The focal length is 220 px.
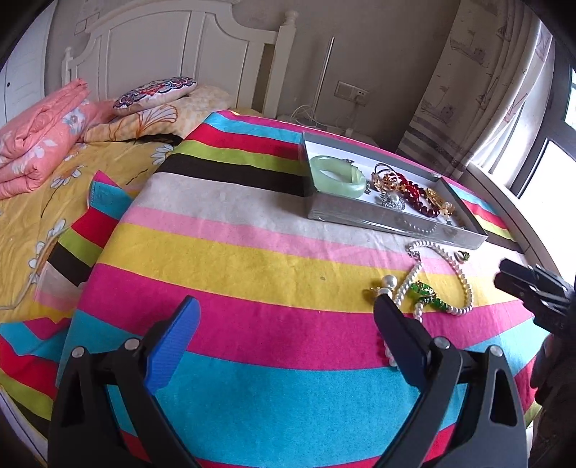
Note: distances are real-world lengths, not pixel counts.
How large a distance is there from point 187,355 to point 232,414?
0.044 metres

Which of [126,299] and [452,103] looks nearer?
[126,299]

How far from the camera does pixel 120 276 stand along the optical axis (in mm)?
128

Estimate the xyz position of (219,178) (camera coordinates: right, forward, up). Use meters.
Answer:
(-0.076, 0.234, 0.066)

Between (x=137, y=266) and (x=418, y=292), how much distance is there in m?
0.231

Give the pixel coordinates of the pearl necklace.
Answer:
(464, 284)

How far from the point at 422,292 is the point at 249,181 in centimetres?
20.9

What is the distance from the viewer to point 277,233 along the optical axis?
7.58 inches

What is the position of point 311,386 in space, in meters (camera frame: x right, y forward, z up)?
(0.014, 0.110, -0.088)

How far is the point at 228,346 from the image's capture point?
118 mm

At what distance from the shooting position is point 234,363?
112mm

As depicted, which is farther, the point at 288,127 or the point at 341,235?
the point at 288,127

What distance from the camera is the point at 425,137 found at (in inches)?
29.02

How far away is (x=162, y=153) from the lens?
0.570 m

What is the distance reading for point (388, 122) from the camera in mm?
1005

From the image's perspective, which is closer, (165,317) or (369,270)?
(165,317)

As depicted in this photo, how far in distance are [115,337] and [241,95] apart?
43.90 inches

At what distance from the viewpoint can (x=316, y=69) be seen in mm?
841
